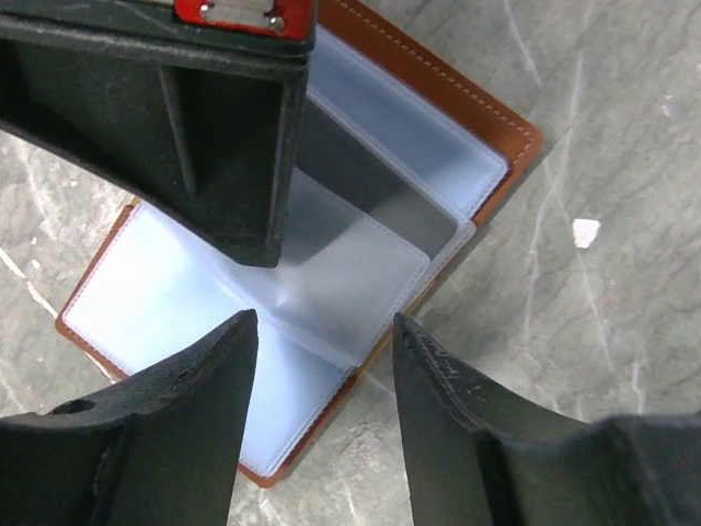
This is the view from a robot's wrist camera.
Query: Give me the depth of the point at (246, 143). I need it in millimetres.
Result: Maybe 106 millimetres.
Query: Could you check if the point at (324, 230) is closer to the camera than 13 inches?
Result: yes
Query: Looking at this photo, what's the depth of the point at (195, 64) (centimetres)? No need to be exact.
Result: I'd estimate 8 centimetres.
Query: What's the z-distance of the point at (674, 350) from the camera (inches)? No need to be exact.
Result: Approximately 6 inches.
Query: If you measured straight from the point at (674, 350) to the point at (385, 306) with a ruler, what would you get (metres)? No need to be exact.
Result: Around 0.10 metres, point to point.
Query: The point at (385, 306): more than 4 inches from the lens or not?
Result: yes
